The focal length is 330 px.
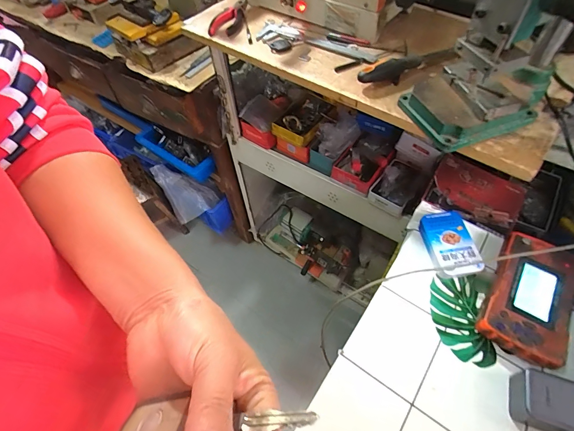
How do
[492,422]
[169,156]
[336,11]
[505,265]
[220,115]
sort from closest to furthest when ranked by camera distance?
[492,422] → [505,265] → [336,11] → [220,115] → [169,156]

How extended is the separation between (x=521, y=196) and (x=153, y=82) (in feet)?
2.918

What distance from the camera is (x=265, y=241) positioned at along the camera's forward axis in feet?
4.265

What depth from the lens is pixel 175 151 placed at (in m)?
1.052

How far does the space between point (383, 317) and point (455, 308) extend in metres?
0.103

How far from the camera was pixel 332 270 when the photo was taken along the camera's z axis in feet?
3.790

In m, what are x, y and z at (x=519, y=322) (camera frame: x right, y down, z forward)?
(0.297, 0.137, 0.417)

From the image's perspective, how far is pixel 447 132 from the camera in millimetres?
408

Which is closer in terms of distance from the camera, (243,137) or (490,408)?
(490,408)

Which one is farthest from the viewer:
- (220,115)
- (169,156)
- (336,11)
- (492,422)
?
(169,156)

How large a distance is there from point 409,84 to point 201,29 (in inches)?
16.63

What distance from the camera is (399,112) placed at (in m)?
0.458

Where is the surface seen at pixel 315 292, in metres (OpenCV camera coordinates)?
(0.110, 0.293, 1.236)

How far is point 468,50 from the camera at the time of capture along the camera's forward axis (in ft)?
1.220

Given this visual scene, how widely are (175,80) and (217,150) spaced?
0.260 m

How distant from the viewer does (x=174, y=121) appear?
0.877 m

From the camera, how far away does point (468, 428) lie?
15.09 inches

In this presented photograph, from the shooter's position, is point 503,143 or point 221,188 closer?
point 503,143

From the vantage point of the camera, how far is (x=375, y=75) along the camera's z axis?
491mm

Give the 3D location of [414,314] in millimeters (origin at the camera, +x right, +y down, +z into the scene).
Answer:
(180, 141, 461)

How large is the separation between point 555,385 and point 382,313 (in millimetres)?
196

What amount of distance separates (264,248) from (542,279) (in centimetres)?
97.8

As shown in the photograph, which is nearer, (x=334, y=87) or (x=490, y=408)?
(x=490, y=408)
